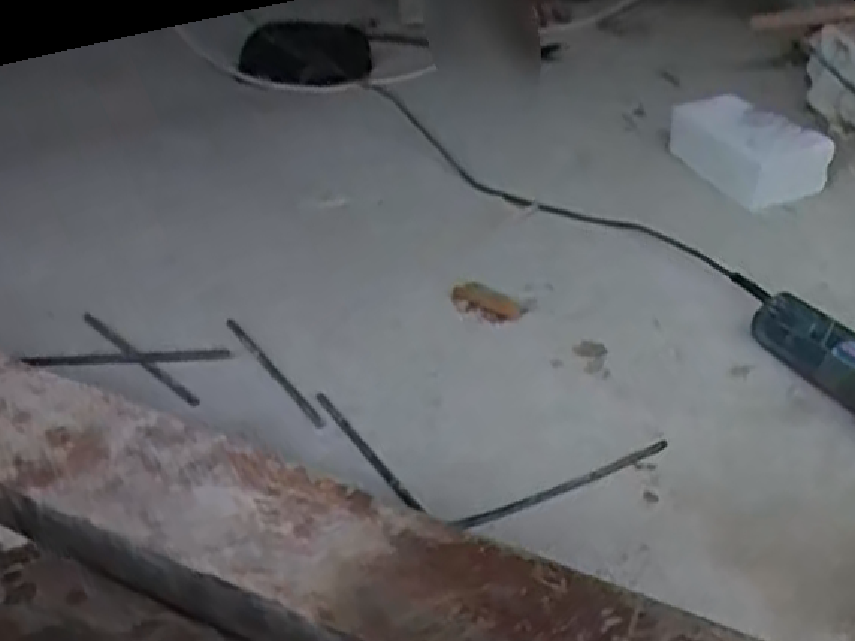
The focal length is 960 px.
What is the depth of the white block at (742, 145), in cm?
131.1
